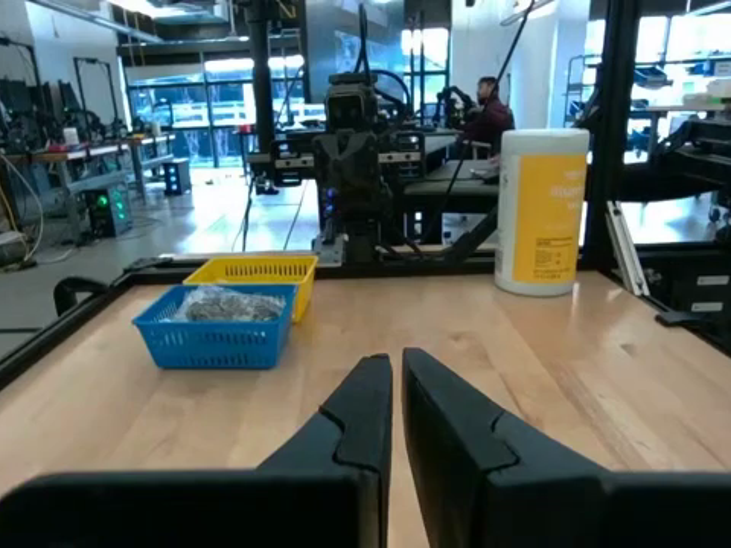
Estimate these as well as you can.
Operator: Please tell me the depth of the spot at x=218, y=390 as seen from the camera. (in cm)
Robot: 47.5 centimetres, roughly.
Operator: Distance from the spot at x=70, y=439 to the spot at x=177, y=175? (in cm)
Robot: Just about 478.2 centimetres.
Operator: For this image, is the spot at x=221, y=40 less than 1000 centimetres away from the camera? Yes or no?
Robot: Yes.
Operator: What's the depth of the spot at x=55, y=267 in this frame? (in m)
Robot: Somewhere near 3.709 metres.
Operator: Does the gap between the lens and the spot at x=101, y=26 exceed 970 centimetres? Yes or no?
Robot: No.
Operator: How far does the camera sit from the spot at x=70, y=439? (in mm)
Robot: I'd say 407 millimetres.
